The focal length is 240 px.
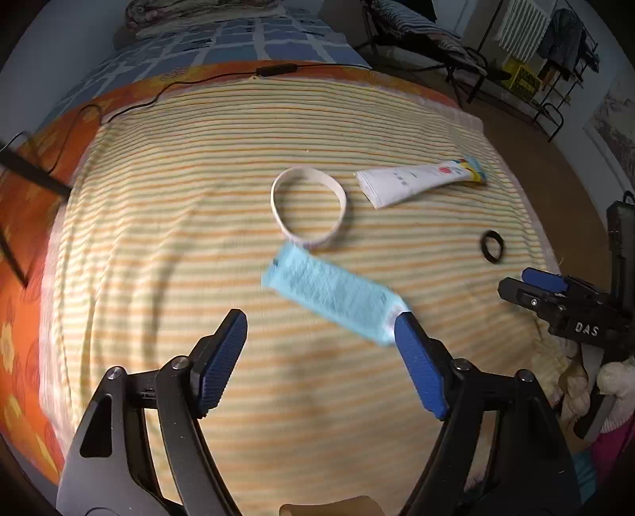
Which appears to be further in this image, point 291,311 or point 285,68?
point 285,68

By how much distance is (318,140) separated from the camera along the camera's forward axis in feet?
0.747

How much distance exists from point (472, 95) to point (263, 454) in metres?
1.922

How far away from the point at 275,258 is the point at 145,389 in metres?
0.121

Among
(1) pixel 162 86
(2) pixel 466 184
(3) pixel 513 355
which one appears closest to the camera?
(3) pixel 513 355

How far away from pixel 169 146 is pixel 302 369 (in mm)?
233

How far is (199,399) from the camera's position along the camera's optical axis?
2.43 inches

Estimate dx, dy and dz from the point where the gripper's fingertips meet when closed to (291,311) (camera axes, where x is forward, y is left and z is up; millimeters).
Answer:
(24, 17, -4)

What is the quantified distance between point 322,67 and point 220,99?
0.234 m

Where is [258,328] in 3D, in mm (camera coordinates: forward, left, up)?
(146, 38, -48)

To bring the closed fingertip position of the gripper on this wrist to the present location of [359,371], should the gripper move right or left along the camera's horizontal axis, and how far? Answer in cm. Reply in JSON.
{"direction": "right", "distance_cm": 2.7}

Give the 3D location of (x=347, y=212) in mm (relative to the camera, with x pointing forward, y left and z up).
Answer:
(195, -24, 31)

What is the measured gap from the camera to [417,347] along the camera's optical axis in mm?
88

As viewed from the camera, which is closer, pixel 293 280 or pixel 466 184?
pixel 293 280

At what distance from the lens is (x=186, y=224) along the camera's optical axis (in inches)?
6.52

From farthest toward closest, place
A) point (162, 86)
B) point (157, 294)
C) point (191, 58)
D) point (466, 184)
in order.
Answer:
point (191, 58) → point (162, 86) → point (466, 184) → point (157, 294)

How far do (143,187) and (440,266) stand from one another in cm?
27.1

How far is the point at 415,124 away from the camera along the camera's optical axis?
0.926ft

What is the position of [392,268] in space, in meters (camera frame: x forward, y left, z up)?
(0.181, -0.057, -0.013)

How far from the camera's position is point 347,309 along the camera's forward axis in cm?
15.4

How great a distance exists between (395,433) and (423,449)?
32 mm

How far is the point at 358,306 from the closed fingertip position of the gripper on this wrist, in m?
0.036

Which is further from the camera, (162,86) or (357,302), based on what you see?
(162,86)

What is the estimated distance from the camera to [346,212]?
195 millimetres

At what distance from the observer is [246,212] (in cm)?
17.9

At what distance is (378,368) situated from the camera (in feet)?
0.482

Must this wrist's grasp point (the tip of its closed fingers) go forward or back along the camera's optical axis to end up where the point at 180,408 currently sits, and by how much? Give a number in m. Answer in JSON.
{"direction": "back", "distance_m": 0.079}
